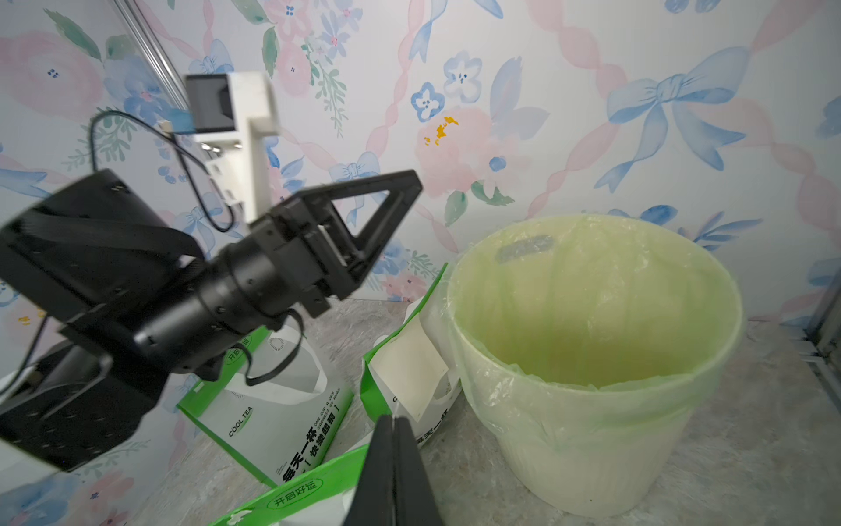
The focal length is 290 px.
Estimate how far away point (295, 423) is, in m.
0.514
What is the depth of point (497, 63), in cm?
47.1
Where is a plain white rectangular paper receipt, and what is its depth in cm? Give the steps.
Position in the image: (407, 362)
Opposite edges: (390, 390), (437, 351)
Size in the image = sqrt((437 - 390)**2 + (390 - 351)**2) = 61 px
True size ~ 9.0 cm
Depth = focal length * true size / size in the image = 290 * 9.0 / 61 = 42.8 cm
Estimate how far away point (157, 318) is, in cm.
18.3
